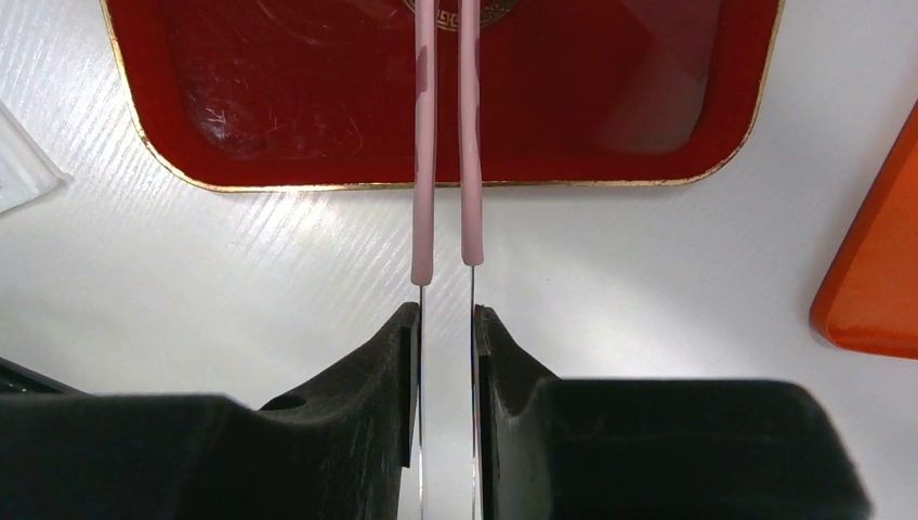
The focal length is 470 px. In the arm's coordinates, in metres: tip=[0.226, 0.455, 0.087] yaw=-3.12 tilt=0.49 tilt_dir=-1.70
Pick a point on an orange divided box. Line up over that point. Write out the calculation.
Orange divided box: pixel (865, 306)
Spot straight below the gripper: (443, 236)
Offset right in the image: about 0.233 m
Offset up in the image: about -0.049 m
Image right, in the arm's axes = (cos(yaw), sin(yaw)) = (cos(-3.12), sin(-3.12)) = (-1.000, -0.022)
Image up, in the arm's axes = (-sin(yaw), cos(yaw)) = (0.022, -1.000)
Move = offset right * image right + offset up * image up = 0.233 * (-1.000, -0.022) + (-0.049) * (0.022, -1.000) = (-0.234, 0.044) m
New position = tip + move = (0.226, 0.455) + (-0.234, 0.044) = (-0.008, 0.499) m
Distance to move = sqrt((-0.234)^2 + 0.044^2) = 0.238 m
Lined up before moving (within 0.02 m)? 0.238 >= 0.02, so no
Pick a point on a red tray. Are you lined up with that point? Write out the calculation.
Red tray: pixel (272, 80)
Spot straight below the gripper: (443, 236)
Offset right in the image: about -0.066 m
Offset up in the image: about 0.069 m
Image right, in the arm's axes = (cos(yaw), sin(yaw)) = (cos(-3.12), sin(-3.12)) = (-1.000, -0.022)
Image up, in the arm's axes = (-sin(yaw), cos(yaw)) = (0.022, -1.000)
Move = offset right * image right + offset up * image up = -0.066 * (-1.000, -0.022) + 0.069 * (0.022, -1.000) = (0.068, -0.068) m
New position = tip + move = (0.226, 0.455) + (0.068, -0.068) = (0.294, 0.387) m
Distance to move = sqrt(0.068^2 + (-0.068)^2) = 0.096 m
Lined up (within 0.02 m)? 0.096 >= 0.02, so no
